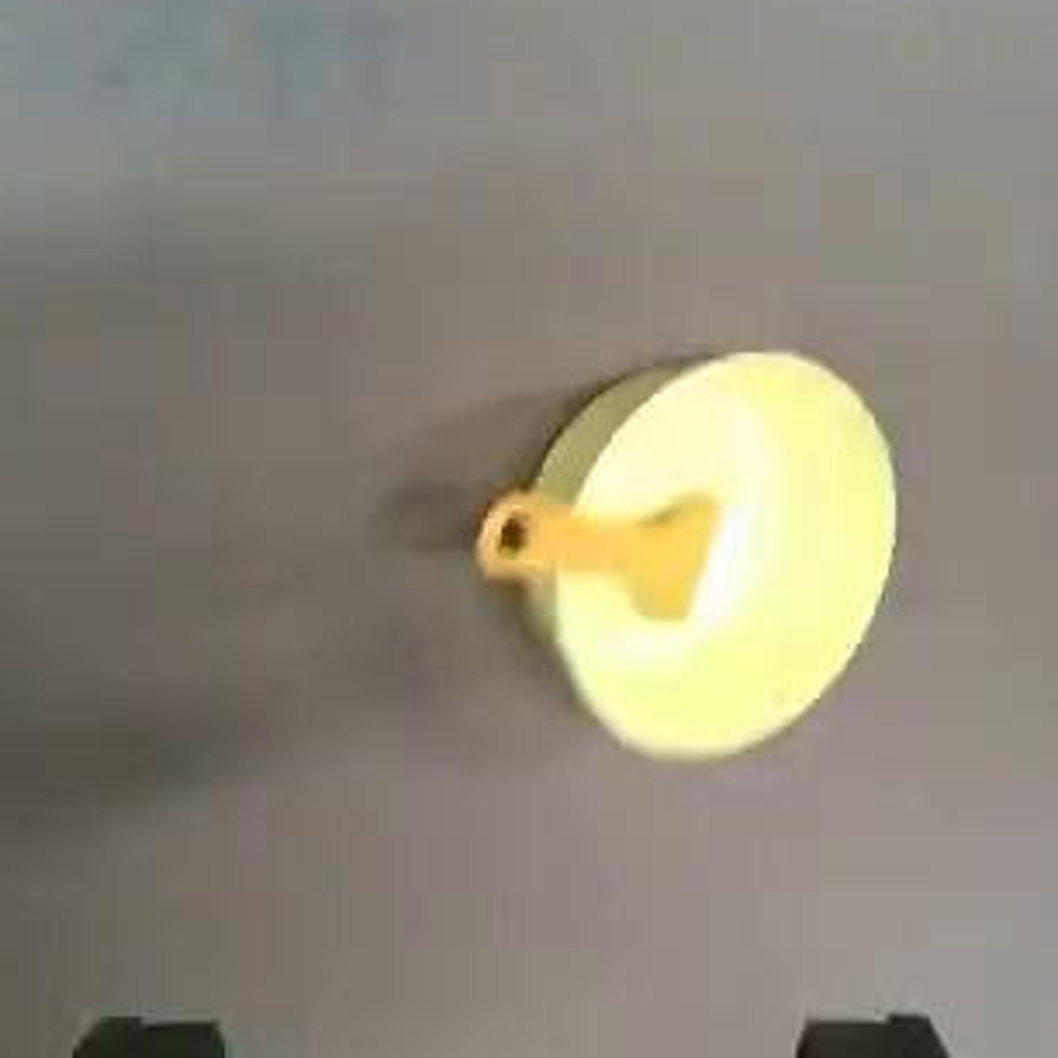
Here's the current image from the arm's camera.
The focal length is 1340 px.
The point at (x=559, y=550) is 4cm above the table.
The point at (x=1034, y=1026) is 0cm above the table.
